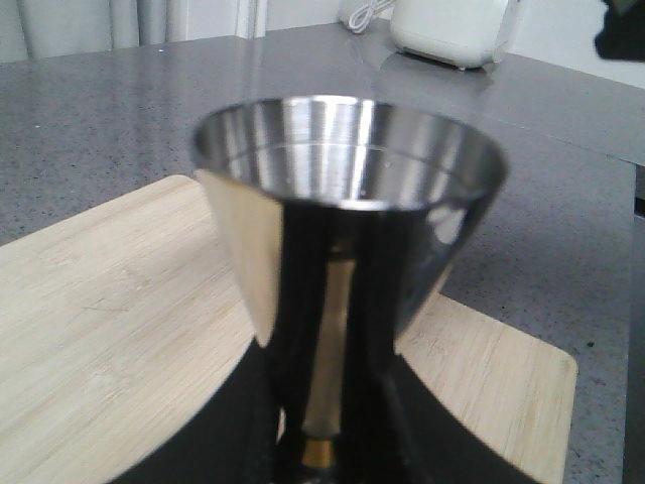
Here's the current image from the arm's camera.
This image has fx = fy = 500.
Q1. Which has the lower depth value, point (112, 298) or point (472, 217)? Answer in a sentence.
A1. Between point (472, 217) and point (112, 298), the nearer to the camera turns out to be point (472, 217).

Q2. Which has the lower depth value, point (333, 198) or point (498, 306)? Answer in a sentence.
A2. Between point (498, 306) and point (333, 198), the nearer to the camera turns out to be point (333, 198).

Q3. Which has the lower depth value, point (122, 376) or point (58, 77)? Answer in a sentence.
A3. Between point (58, 77) and point (122, 376), the nearer to the camera turns out to be point (122, 376).

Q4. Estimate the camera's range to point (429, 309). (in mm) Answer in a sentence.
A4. The distance from the camera to point (429, 309) is 276 millimetres.

